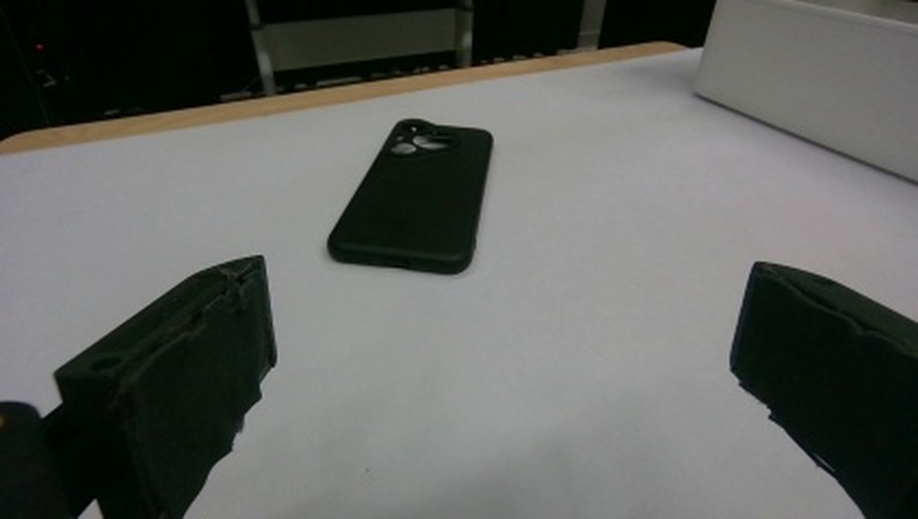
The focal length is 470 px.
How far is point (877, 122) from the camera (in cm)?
34.2
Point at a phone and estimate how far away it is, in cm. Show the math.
Location: (414, 195)
Endpoints: (359, 186), (478, 207)
Apparent size = √((478 − 359)² + (207 − 186)²) = 121 px
Actual size ≈ 7.5 cm
Distance = focal length × actual size / apparent size = 470 × 7.5 / 121 = 29.1 cm
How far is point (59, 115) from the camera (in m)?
1.281
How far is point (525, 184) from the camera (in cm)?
31.9
